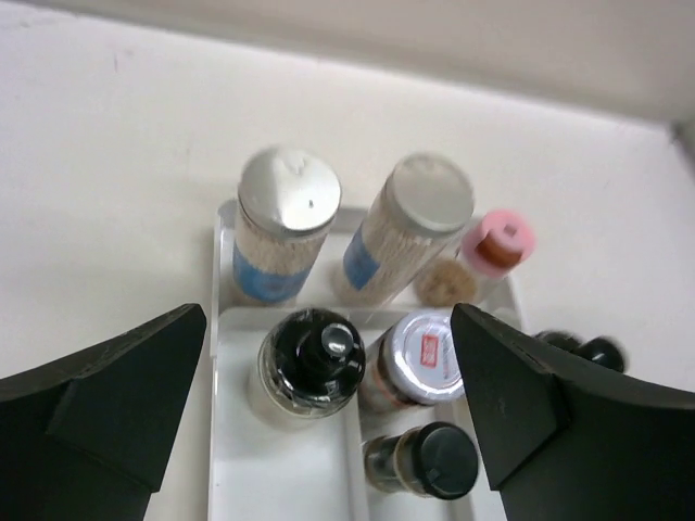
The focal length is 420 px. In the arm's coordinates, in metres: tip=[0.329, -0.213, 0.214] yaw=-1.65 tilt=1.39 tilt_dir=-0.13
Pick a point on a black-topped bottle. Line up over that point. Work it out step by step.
Black-topped bottle: pixel (312, 363)
Where the gripper would land: (286, 373)
Error right in the image ≈ 0.012 m
Error up in the image ≈ 0.004 m
Image right, in the arm's axes = (cos(yaw), sin(yaw)) = (cos(-1.65), sin(-1.65)) = (-0.079, -0.997)
Image up, in the arm's axes = (-sin(yaw), cos(yaw)) = (0.997, -0.079)
Move = error right · image right + error up · image up = 0.012 · (-0.079, -0.997) + 0.004 · (0.997, -0.079) = (0.003, -0.012) m
Goal = tip + move = (0.329, -0.213) + (0.003, -0.012) = (0.332, -0.225) m
Distance to move = √(0.003² + (-0.012)²) = 0.012 m
Already lined up (within 0.02 m)? 0.012 < 0.02, so yes
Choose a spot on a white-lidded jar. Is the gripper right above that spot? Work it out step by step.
White-lidded jar: pixel (427, 356)
Where the gripper would land: (286, 373)
Error right in the image ≈ 0.094 m
Error up in the image ≈ 0.022 m
Image right, in the arm's axes = (cos(yaw), sin(yaw)) = (cos(-1.65), sin(-1.65)) = (-0.079, -0.997)
Image up, in the arm's axes = (-sin(yaw), cos(yaw)) = (0.997, -0.079)
Move = error right · image right + error up · image up = 0.094 · (-0.079, -0.997) + 0.022 · (0.997, -0.079) = (0.015, -0.095) m
Goal = tip + move = (0.329, -0.213) + (0.015, -0.095) = (0.344, -0.308) m
Distance to move = √(0.015² + (-0.095)²) = 0.096 m
Lined up (within 0.02 m)? 0.096 ≥ 0.02, so no
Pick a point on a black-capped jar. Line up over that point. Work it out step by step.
Black-capped jar: pixel (431, 462)
Where the gripper would land: (286, 373)
Error right in the image ≈ 0.085 m
Error up in the image ≈ -0.040 m
Image right, in the arm's axes = (cos(yaw), sin(yaw)) = (cos(-1.65), sin(-1.65)) = (-0.079, -0.997)
Image up, in the arm's axes = (-sin(yaw), cos(yaw)) = (0.997, -0.079)
Move = error right · image right + error up · image up = 0.085 · (-0.079, -0.997) + (-0.040) · (0.997, -0.079) = (-0.047, -0.082) m
Goal = tip + move = (0.329, -0.213) + (-0.047, -0.082) = (0.282, -0.295) m
Distance to move = √((-0.047)² + (-0.082)²) = 0.095 m
Already lined up (within 0.02 m)? 0.095 ≥ 0.02, so no
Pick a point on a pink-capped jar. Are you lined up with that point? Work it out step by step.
Pink-capped jar: pixel (497, 241)
Where the gripper would land: (286, 373)
Error right in the image ≈ 0.156 m
Error up in the image ≈ 0.114 m
Image right, in the arm's axes = (cos(yaw), sin(yaw)) = (cos(-1.65), sin(-1.65)) = (-0.079, -0.997)
Image up, in the arm's axes = (-sin(yaw), cos(yaw)) = (0.997, -0.079)
Move = error right · image right + error up · image up = 0.156 · (-0.079, -0.997) + 0.114 · (0.997, -0.079) = (0.101, -0.165) m
Goal = tip + move = (0.329, -0.213) + (0.101, -0.165) = (0.430, -0.378) m
Distance to move = √(0.101² + (-0.165)²) = 0.193 m
Lined up (within 0.02 m)? 0.193 ≥ 0.02, so no
